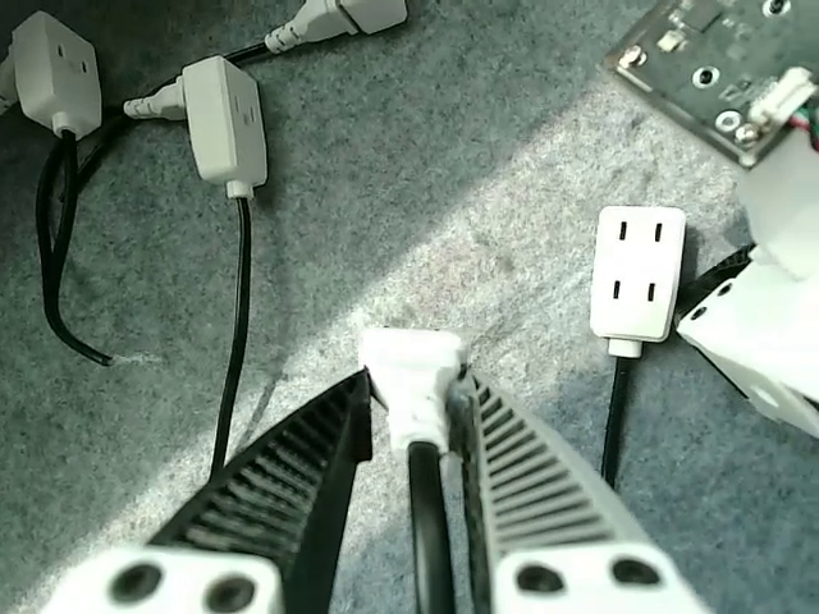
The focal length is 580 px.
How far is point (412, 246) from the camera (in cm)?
24.6
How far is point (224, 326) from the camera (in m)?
0.261
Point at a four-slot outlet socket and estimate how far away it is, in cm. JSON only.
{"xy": [636, 275], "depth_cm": 22.2}
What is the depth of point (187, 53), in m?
0.271
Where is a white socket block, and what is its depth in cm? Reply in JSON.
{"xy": [228, 122], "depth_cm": 23.2}
